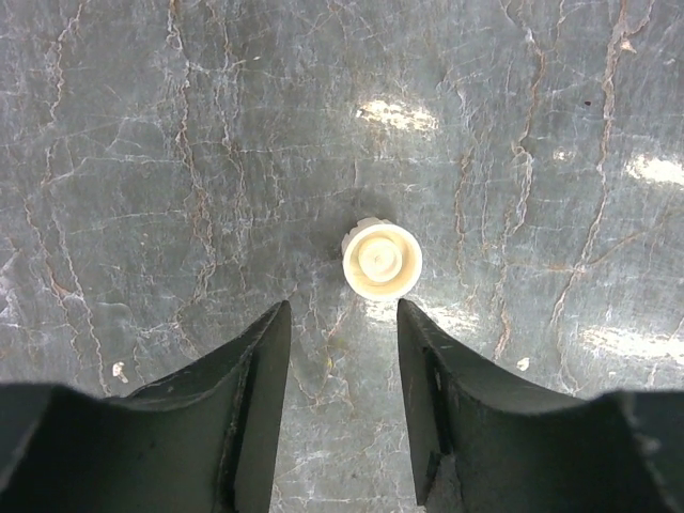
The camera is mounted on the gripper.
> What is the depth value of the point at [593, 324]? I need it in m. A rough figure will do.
Roughly 0.22 metres.
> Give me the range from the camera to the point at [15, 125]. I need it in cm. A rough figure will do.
Roughly 17 centimetres.
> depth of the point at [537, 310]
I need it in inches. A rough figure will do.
Roughly 8 inches.
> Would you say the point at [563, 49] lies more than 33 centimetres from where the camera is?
No.
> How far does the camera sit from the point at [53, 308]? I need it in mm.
Roughly 189 millimetres.
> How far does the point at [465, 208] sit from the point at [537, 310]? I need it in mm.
Roughly 67 millimetres.
